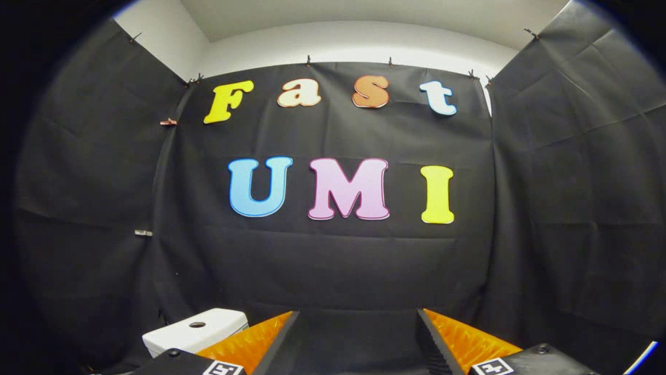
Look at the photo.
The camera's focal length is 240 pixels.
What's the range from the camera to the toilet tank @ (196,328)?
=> About 41.8 centimeters.
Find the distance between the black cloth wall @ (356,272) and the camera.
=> About 92.0 centimeters.
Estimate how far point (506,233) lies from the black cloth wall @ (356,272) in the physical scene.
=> About 73.6 centimeters.
